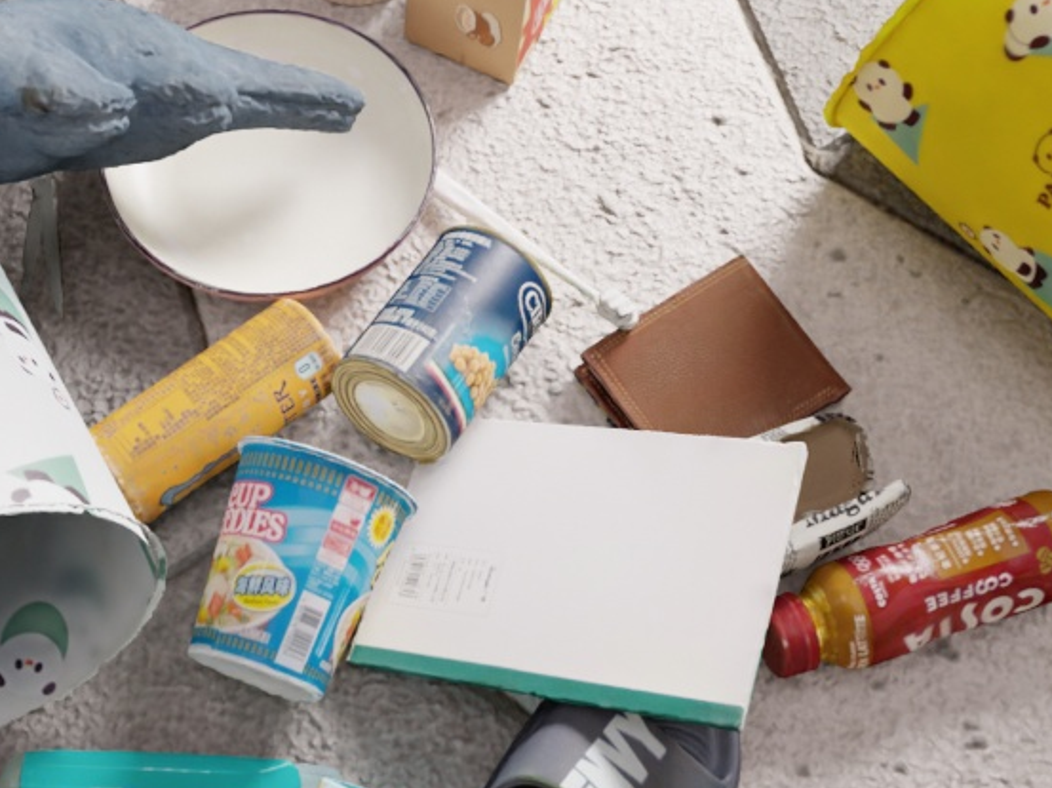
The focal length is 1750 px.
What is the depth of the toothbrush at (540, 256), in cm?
98.7
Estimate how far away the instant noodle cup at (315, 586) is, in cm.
87.0
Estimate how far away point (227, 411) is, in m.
0.891
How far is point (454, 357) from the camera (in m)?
0.892
